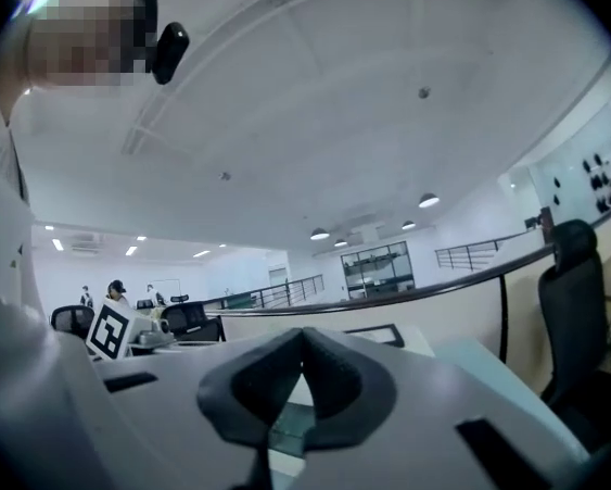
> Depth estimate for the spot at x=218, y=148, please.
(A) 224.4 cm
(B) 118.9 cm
A
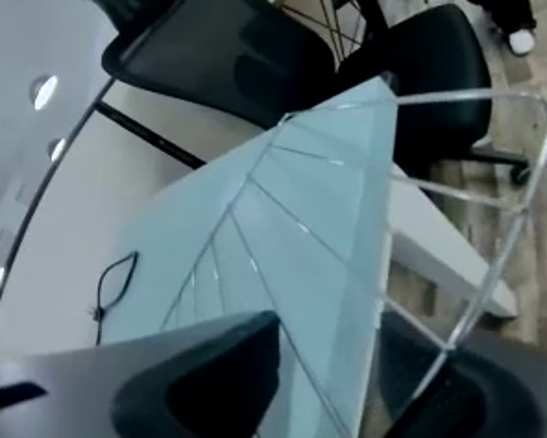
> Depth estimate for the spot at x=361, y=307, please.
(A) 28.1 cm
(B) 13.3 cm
B
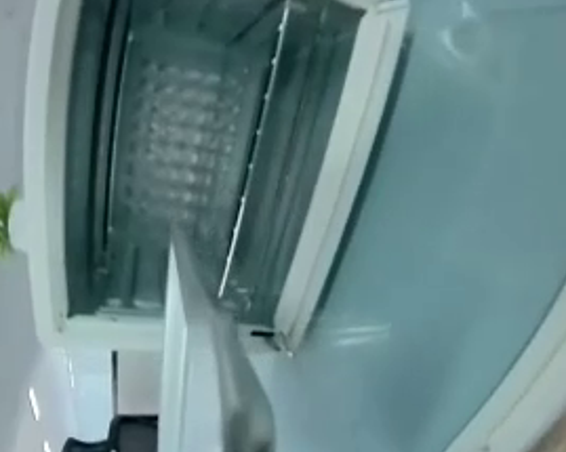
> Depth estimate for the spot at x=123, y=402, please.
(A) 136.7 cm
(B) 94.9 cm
B
